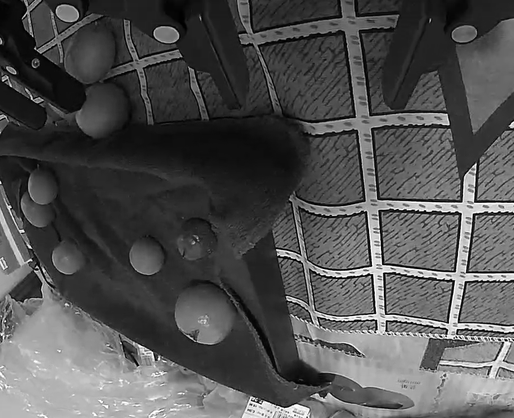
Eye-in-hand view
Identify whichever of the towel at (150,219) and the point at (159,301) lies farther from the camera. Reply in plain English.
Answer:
The point at (159,301), it's more distant.
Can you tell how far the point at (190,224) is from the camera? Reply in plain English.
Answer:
It's about 0.202 m away.
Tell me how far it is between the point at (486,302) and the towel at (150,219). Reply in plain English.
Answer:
That's roughly 0.213 m.
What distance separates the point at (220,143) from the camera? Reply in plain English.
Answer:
Close to 0.146 m.
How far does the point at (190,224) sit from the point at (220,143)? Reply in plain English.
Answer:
Close to 0.070 m.
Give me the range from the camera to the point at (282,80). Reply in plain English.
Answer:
0.132 m.
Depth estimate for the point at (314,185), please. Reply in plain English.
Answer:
Roughly 0.151 m from the viewpoint.
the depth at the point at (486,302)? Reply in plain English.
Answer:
I'd say 0.144 m.
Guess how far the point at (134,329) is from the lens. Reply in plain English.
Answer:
0.328 m or so.
